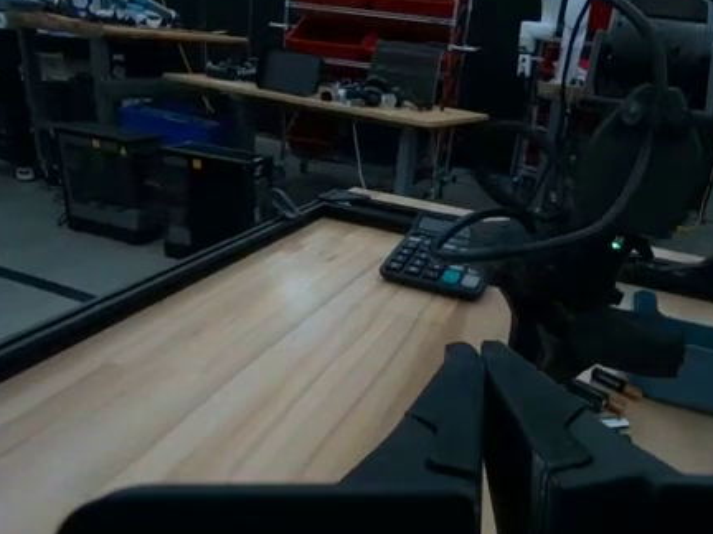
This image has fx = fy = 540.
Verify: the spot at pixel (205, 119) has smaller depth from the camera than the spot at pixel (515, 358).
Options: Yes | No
No
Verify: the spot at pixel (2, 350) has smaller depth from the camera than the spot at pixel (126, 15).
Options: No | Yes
Yes
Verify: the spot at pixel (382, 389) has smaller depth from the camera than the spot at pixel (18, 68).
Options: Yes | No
Yes
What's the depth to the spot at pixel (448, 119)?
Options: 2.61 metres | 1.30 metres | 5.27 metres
2.61 metres
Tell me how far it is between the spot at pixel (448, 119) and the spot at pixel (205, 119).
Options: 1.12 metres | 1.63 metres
1.63 metres
